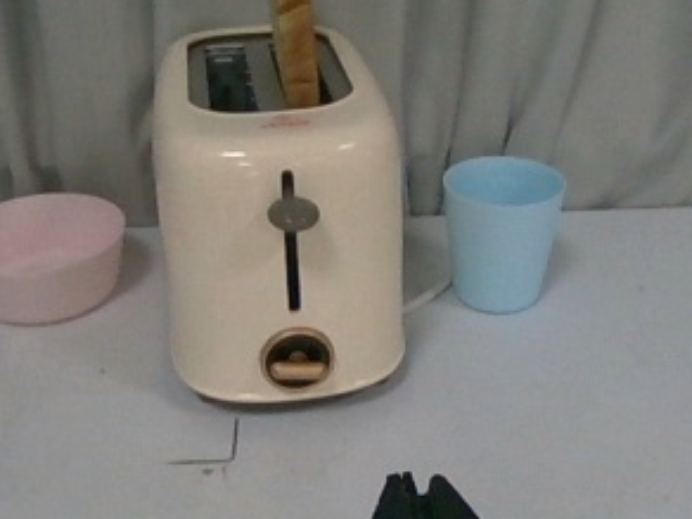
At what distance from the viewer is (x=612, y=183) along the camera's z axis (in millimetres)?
740

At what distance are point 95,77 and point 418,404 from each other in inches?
12.46

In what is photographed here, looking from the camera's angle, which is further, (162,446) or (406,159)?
(406,159)

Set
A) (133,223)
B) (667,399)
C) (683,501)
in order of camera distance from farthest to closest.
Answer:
(133,223), (667,399), (683,501)

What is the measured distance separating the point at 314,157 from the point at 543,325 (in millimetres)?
226

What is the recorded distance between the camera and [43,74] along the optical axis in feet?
2.146

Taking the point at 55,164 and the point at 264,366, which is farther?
the point at 55,164

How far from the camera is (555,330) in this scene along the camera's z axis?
0.609 meters

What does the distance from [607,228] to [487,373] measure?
0.715ft

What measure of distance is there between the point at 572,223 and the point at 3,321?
0.424 m

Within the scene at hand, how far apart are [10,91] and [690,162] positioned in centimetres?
50.4

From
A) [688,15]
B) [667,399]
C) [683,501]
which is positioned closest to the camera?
[683,501]

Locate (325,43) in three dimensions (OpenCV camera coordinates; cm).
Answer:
(-1.3, -13.9, 61.2)

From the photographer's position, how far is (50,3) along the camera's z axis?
61.3 cm

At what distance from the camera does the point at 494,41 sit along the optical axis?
650mm

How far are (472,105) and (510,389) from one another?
0.223m

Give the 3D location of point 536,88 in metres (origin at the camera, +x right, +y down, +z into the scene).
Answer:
(0.134, -0.120, 0.675)

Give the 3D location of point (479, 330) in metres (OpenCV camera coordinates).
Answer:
(0.085, 0.046, 0.608)

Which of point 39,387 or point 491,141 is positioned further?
point 491,141

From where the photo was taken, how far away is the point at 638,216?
74.4cm

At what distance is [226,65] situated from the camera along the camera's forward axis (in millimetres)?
586

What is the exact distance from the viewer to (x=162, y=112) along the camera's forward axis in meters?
0.497

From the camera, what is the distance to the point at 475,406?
539 millimetres
